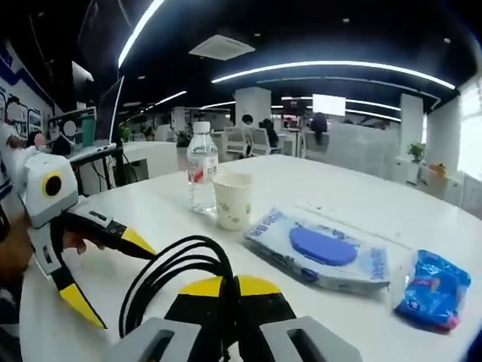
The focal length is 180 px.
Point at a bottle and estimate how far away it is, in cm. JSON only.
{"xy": [202, 153], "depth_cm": 31.3}
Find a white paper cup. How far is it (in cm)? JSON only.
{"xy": [232, 186], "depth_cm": 25.9}
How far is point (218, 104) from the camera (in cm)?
479.0
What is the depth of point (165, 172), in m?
2.001
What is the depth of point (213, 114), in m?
4.905
